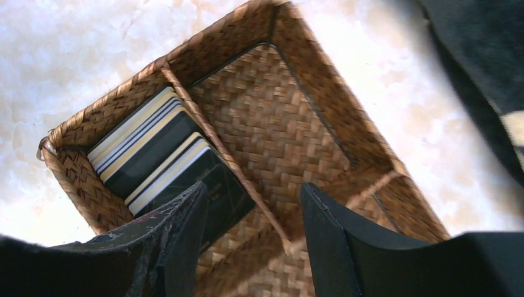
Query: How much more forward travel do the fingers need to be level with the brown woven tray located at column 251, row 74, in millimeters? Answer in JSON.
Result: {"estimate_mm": 138}
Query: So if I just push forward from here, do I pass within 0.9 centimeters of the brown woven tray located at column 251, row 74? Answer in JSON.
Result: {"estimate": false}
